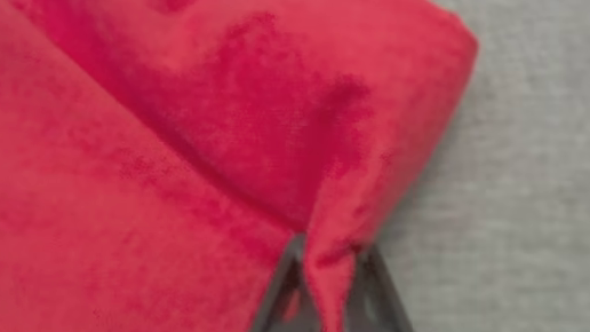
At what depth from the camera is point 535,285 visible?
0.296 ft

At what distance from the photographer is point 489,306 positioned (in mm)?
89

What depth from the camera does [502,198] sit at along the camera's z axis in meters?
0.10

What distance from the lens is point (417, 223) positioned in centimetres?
10.0

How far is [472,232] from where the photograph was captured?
0.322 feet
